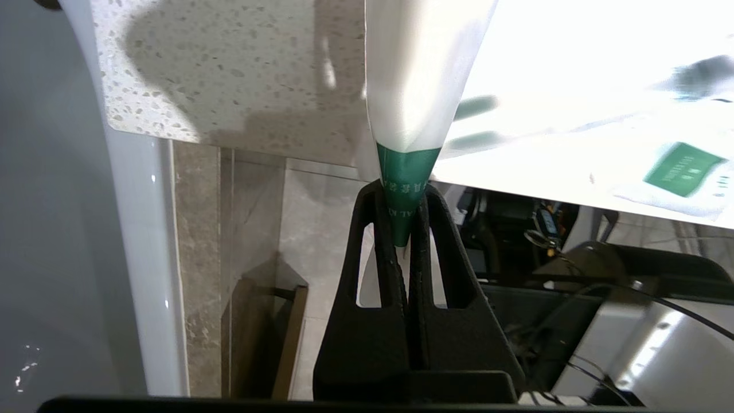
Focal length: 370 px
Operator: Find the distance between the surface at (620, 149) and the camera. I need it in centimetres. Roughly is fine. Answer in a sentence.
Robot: In camera coordinates, the surface at (620, 149) has a depth of 23 centimetres.
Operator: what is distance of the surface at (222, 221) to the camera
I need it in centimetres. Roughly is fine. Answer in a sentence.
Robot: The surface at (222, 221) has a depth from the camera of 54 centimetres.
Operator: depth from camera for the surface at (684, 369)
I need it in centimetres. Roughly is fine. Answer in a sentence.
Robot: The estimated depth of the surface at (684, 369) from the camera is 38 centimetres.
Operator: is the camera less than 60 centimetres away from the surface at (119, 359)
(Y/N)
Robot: N
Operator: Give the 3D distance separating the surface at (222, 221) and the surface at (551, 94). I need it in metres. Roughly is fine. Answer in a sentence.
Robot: The estimated distance from the surface at (551, 94) to the surface at (222, 221) is 0.46 metres.
